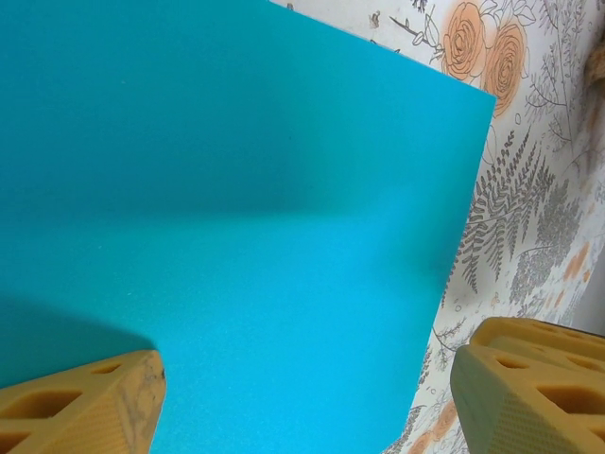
[INFO] lens-to-pixel column 180, row 319 distance (centimeters): 9.5
[INFO] depth of pixel column 492, row 243 (centimeters): 22.2
[INFO] estimated depth of pixel column 398, row 323 (centimeters): 17.4
